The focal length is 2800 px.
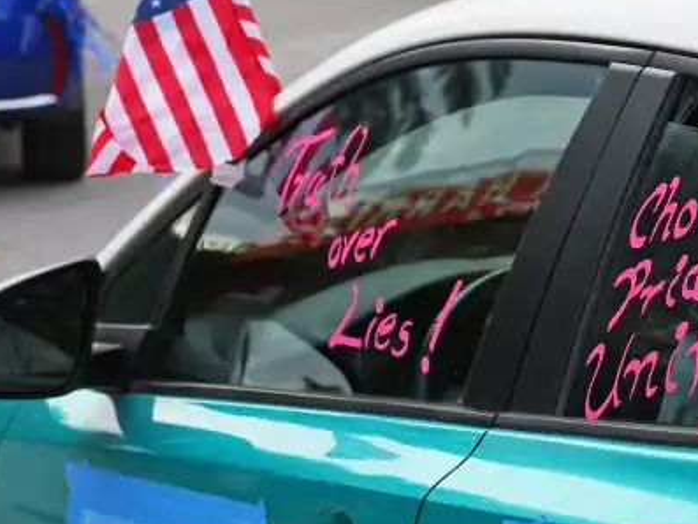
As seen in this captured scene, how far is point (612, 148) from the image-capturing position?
9.19 ft

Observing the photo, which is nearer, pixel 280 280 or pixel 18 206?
pixel 280 280

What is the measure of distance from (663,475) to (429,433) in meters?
0.41

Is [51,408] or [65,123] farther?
[65,123]

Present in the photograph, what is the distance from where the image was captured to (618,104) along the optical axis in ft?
9.25

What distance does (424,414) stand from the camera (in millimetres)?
2970

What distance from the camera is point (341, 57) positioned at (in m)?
3.35

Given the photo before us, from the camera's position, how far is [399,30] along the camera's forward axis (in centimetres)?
326

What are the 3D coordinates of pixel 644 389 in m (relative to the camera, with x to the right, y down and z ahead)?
(0.29, 0.12, 2.70)

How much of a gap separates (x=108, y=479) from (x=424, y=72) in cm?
64

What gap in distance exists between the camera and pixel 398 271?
3272mm

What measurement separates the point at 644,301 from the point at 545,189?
22 cm

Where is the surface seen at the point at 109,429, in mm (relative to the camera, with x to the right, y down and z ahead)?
(-289, 203, 3417)

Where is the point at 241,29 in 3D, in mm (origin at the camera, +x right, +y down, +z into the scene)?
(-134, -293, 3526)

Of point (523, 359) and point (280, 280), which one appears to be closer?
point (523, 359)

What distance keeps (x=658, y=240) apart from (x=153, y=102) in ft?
3.14

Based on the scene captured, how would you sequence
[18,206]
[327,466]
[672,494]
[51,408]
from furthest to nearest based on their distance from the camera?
[18,206], [51,408], [327,466], [672,494]

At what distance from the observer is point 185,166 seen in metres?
3.49

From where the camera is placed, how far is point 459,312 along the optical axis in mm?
3079

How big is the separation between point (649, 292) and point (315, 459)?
18.9 inches

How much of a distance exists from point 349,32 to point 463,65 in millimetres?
12690

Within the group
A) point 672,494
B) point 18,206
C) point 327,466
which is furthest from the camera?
point 18,206

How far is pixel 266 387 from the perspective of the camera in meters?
3.31
